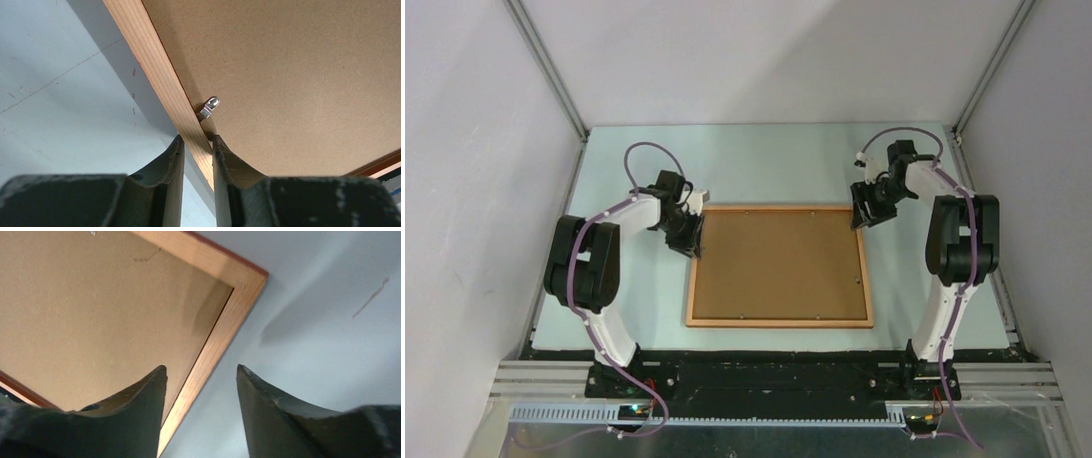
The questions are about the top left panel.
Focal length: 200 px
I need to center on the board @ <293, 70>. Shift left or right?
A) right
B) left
A)
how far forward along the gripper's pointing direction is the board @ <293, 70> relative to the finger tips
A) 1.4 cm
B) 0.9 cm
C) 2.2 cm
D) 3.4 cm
D)
